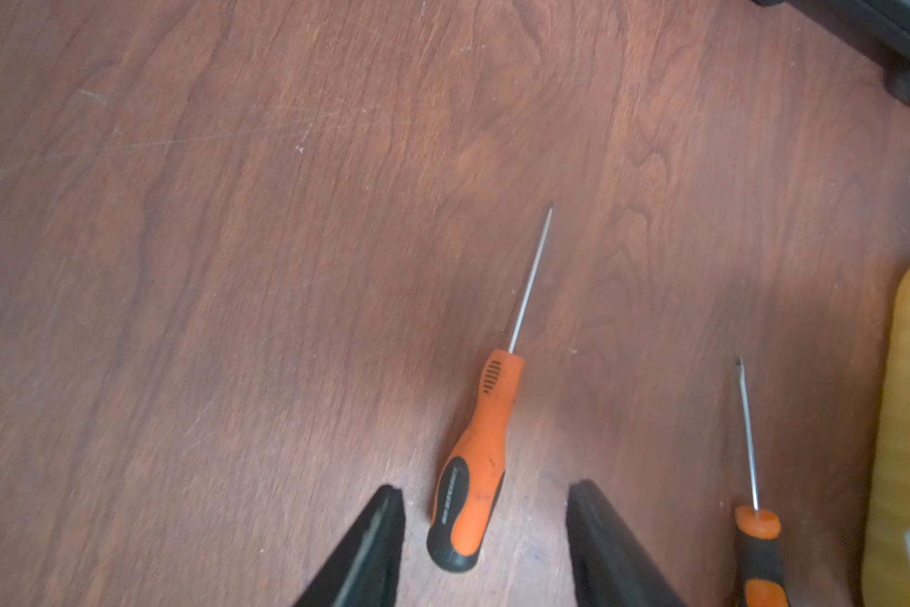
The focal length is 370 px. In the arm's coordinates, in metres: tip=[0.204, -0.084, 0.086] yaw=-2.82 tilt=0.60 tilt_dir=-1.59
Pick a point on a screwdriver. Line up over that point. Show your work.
Screwdriver: at (473, 473)
Spot straight below the gripper: (452, 416)
Offset right in the image: about 0.005 m
Offset up in the image: about -0.015 m
Image right, in the arm's axes = (cos(yaw), sin(yaw)) = (cos(-2.82), sin(-2.82)) = (-0.949, -0.316)
Image up, in the arm's axes = (-sin(yaw), cos(yaw)) = (0.316, -0.949)
Move = offset right * image right + offset up * image up = 0.005 * (-0.949, -0.316) + (-0.015) * (0.316, -0.949) = (-0.009, 0.013) m
Target = tip + move = (0.204, -0.084) + (-0.009, 0.013) = (0.195, -0.071) m
Length of the move = sqrt((-0.009)^2 + 0.013^2) = 0.016 m
Lined up before the move (within 0.02 m)? 0.016 < 0.02, so yes
